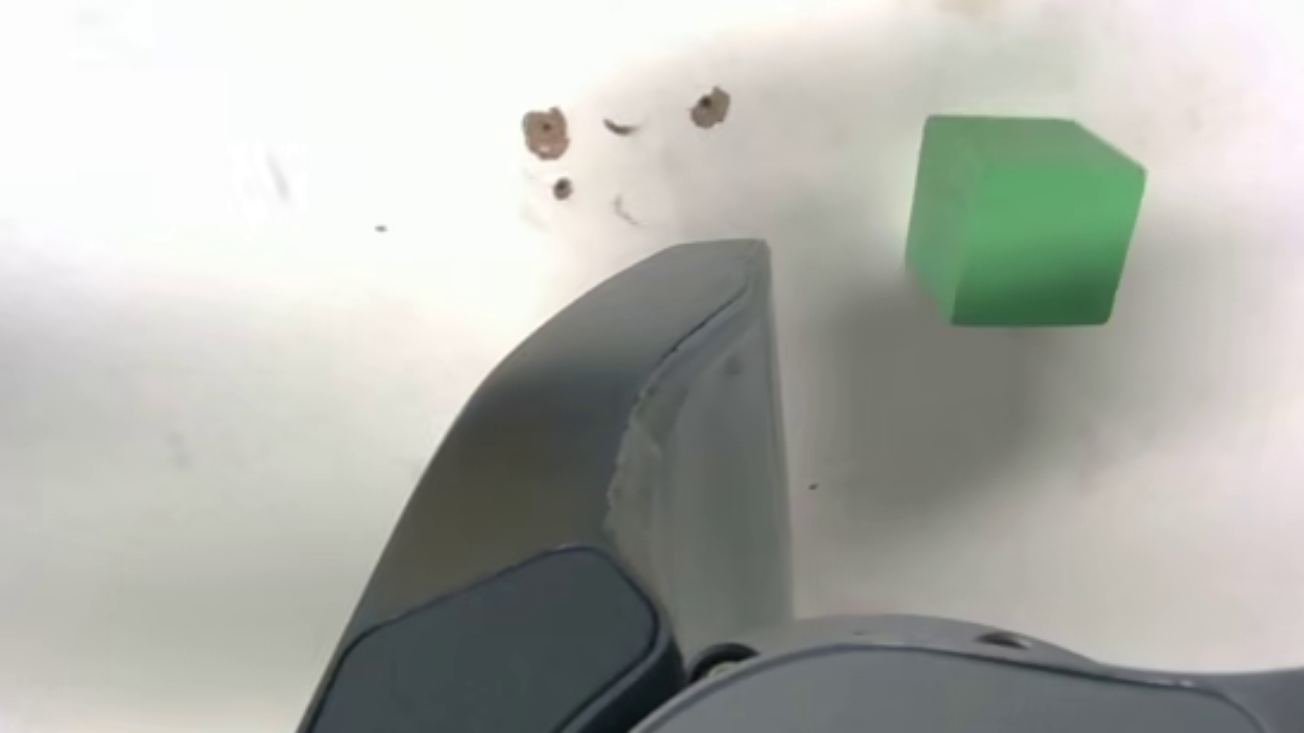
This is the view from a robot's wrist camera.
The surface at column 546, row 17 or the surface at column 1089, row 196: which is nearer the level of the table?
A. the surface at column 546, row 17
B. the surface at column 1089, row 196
A.
